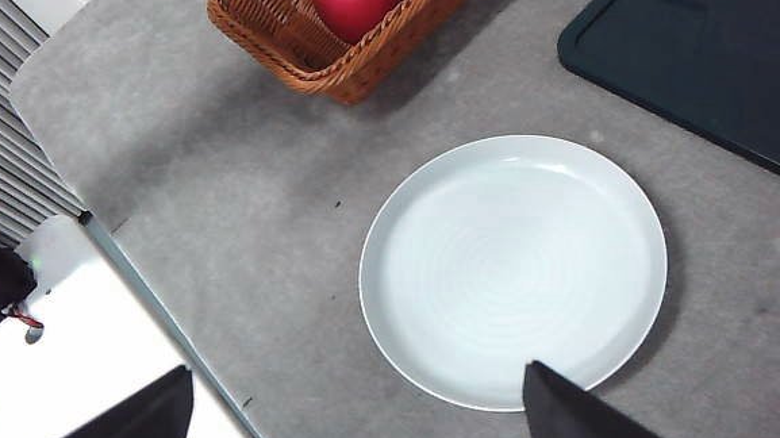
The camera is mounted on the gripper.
Query: Vertically in the frame, which direction is the plate seen at column 517, row 252 from the dark tray seen at column 679, row 35: down or up?
Result: down
Query: Using the plate seen at column 517, row 252 as the anchor, say whether the dark tray seen at column 679, row 35 is right or left of it in the image.
Result: right
